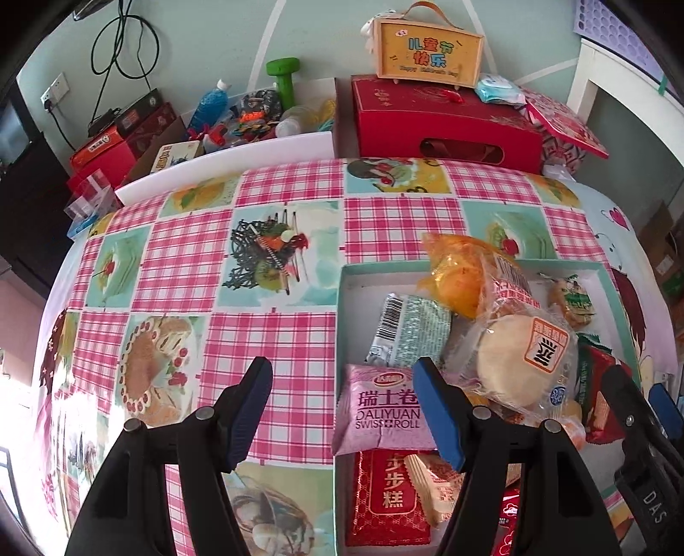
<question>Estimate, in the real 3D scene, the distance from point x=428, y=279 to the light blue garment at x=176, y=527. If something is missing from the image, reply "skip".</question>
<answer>skip</answer>
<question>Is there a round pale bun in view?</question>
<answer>Yep.</answer>
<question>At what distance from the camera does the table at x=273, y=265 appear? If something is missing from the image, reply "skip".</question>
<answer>Roughly 243mm.</answer>
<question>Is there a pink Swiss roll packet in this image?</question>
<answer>Yep.</answer>
